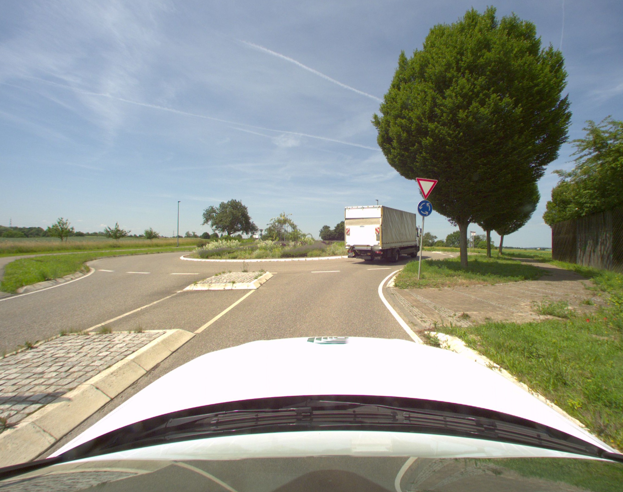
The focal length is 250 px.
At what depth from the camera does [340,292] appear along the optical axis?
298 inches

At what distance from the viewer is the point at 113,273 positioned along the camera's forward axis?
43.9 ft

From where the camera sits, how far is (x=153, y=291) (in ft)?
27.3

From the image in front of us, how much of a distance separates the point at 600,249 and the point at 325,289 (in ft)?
48.8

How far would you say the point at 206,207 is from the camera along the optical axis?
67729 millimetres

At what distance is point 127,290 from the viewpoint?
8539 mm

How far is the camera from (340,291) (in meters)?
7.75

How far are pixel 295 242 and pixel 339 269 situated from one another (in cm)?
1148

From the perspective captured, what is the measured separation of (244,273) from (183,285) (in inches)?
91.9

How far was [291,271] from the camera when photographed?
12799mm

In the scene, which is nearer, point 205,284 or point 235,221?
point 205,284

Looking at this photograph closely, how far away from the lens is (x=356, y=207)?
51.0 ft

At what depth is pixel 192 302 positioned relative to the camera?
21.6 ft

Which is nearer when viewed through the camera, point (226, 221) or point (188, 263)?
point (188, 263)

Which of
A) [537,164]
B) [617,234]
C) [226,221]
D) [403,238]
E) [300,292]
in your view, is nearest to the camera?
[300,292]

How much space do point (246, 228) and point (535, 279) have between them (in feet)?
221

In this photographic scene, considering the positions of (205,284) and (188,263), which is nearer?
(205,284)

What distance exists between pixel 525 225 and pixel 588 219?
10008 millimetres

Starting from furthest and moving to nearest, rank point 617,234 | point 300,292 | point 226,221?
1. point 226,221
2. point 617,234
3. point 300,292

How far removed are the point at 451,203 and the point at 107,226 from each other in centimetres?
4897

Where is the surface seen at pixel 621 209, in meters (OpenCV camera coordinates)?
(13.79, -1.62, 10.55)

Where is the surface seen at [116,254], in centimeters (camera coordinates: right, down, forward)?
(-2078, 83, 2837)

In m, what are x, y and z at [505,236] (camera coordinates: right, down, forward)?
(18.61, -0.93, 23.29)
